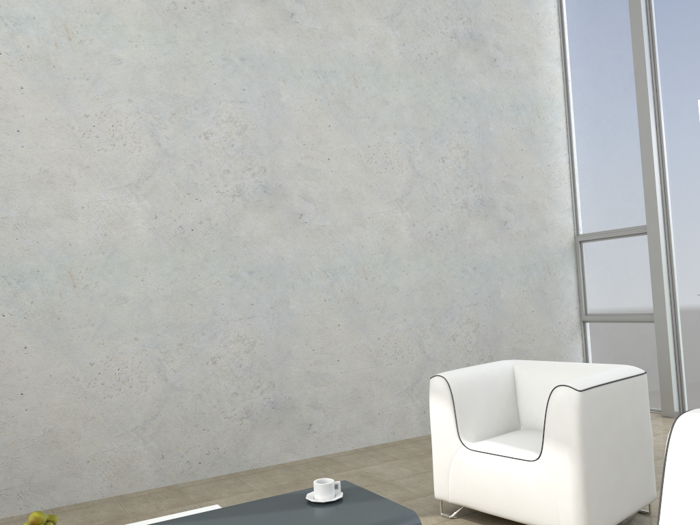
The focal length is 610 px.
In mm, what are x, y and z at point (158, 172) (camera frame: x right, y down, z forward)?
(-1229, -576, 3887)

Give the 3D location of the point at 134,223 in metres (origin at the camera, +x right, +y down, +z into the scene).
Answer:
(-1.35, -0.25, 3.78)

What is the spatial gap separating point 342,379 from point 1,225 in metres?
2.42

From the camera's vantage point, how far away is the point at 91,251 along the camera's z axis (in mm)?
3643

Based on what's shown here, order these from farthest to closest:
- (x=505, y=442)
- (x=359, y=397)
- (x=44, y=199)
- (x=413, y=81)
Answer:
(x=413, y=81), (x=359, y=397), (x=44, y=199), (x=505, y=442)

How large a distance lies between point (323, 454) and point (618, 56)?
436cm

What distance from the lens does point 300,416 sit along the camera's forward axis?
4.26 meters

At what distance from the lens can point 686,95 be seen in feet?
16.4

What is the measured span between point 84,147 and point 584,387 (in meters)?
3.08

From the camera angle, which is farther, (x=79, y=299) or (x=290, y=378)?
(x=290, y=378)

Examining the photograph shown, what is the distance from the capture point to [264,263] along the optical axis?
13.8 feet

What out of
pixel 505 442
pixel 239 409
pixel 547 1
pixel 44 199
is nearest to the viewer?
pixel 505 442

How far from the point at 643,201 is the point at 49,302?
15.6 feet

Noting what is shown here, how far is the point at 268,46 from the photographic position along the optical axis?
437 cm

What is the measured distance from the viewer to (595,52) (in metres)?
5.74

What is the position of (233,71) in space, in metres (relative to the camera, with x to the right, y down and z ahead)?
(-0.81, -1.33, 4.21)

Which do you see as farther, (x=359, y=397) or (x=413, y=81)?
(x=413, y=81)

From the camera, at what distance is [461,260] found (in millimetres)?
5141

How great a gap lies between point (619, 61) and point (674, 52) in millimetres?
518

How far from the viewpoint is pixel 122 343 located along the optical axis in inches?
145

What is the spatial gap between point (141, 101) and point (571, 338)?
431cm

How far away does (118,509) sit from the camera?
132 inches

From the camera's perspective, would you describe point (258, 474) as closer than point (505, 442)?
No
